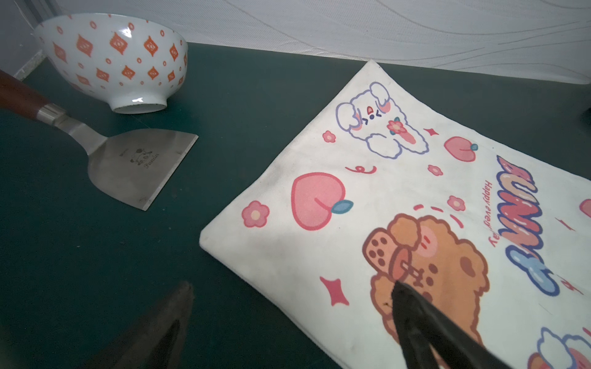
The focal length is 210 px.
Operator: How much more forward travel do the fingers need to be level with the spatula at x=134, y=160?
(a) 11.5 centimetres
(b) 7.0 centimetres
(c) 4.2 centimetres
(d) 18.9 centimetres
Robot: a
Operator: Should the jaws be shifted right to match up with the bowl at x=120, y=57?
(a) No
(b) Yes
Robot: a
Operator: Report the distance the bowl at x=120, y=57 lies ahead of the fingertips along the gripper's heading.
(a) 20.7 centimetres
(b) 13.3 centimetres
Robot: b
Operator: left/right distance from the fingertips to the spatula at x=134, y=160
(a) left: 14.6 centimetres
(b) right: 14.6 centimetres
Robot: a
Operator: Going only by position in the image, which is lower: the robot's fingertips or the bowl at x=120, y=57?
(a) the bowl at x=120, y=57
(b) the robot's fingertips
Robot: b
